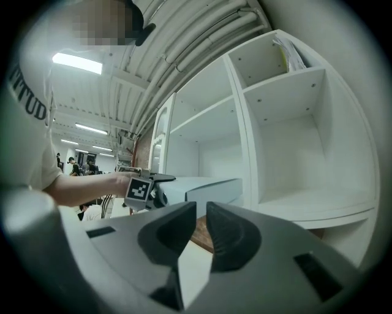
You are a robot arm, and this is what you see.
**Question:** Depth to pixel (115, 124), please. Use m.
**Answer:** 2.32 metres.

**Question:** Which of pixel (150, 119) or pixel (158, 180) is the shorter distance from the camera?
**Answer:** Pixel (158, 180).

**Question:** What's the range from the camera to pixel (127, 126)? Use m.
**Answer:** 2.62 metres.

